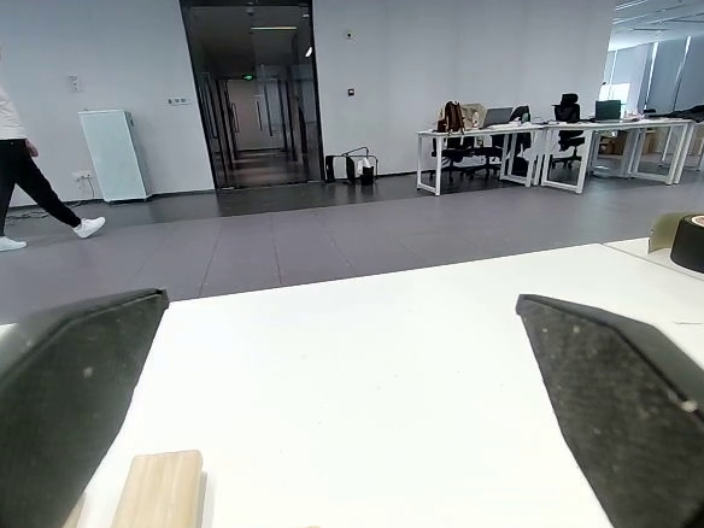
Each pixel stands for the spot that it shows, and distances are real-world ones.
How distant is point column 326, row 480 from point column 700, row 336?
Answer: They're about 0.333 m apart.
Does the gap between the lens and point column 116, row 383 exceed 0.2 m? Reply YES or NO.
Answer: NO
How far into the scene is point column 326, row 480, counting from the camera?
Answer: Depth: 0.197 m.
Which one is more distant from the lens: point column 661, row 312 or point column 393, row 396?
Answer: Looks like point column 661, row 312.
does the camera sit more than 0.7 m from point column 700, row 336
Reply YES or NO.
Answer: NO
